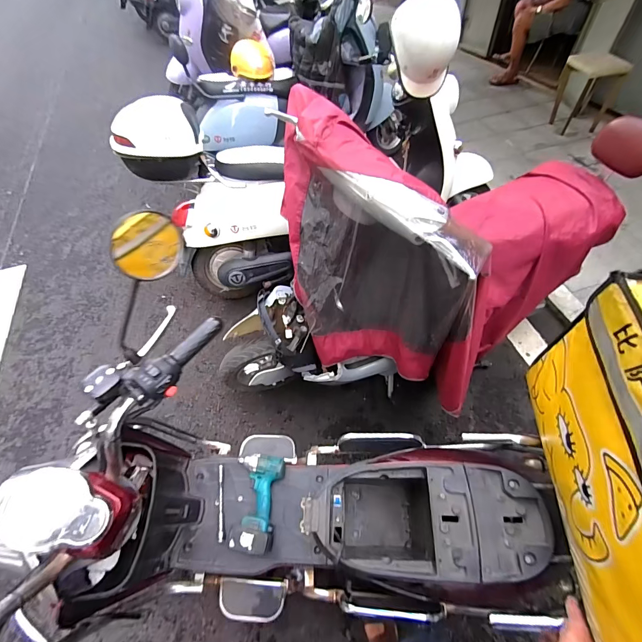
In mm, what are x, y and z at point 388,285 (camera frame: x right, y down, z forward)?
(194, -101, 982)

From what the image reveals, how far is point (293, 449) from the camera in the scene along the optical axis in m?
1.192

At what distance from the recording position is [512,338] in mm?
1664

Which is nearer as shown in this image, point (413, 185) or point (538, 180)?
point (413, 185)

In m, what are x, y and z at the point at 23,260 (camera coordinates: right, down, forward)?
(-1.753, -0.357, 2.064)

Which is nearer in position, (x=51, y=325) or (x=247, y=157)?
(x=247, y=157)

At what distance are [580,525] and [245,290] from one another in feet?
5.308

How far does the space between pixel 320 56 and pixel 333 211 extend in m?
1.660

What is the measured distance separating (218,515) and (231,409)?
1.828 ft

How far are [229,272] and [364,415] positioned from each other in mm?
887

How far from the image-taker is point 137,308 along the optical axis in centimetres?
187.9

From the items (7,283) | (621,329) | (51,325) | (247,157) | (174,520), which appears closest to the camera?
(621,329)

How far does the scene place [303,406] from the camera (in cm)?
151.3

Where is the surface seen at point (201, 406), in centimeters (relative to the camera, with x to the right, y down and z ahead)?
(-52.5, 37.3, 154.0)

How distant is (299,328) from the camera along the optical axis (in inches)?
45.40

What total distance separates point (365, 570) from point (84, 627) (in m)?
0.556

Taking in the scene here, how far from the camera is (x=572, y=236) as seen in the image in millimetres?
1072

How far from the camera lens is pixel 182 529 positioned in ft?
3.266

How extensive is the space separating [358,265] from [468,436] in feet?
1.611

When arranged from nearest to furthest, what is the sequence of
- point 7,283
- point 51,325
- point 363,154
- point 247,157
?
point 363,154, point 247,157, point 51,325, point 7,283

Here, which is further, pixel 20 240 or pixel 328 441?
pixel 20 240

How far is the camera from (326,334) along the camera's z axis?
1085mm

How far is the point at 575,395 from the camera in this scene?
53.7 centimetres
